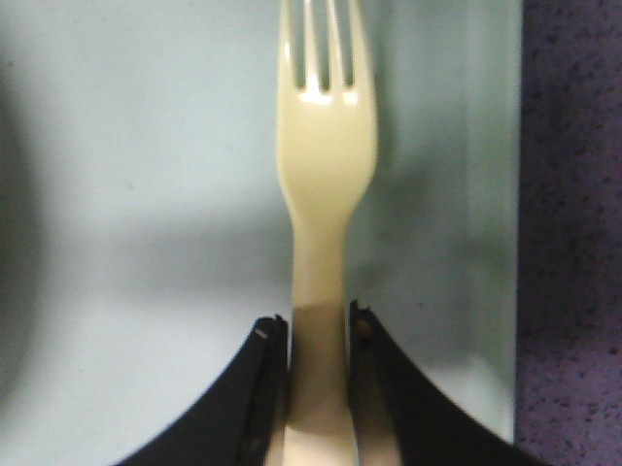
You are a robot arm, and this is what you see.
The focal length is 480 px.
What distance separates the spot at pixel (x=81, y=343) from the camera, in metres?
~0.148 metres
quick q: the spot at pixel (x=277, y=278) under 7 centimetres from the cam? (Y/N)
N
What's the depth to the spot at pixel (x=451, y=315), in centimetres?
~14.1 centimetres
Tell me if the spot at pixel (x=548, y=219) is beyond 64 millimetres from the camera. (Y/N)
Y
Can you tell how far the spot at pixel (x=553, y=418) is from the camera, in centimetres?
~14.9 centimetres
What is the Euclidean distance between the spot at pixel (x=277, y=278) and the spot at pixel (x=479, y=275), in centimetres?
~5.8 centimetres
